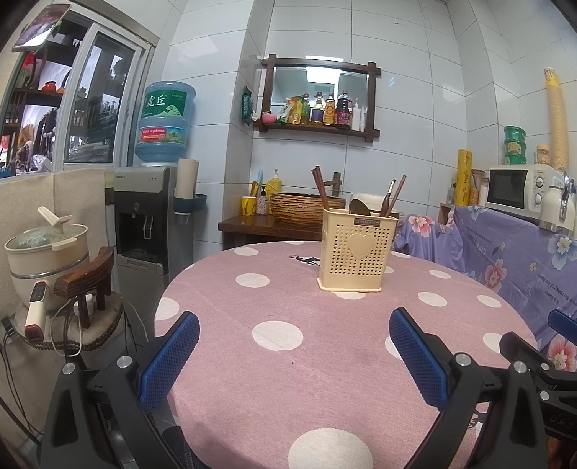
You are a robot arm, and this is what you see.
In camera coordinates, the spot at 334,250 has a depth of 431 mm.
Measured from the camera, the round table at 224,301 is 375 mm away.
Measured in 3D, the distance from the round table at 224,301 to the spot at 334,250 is 217 mm.
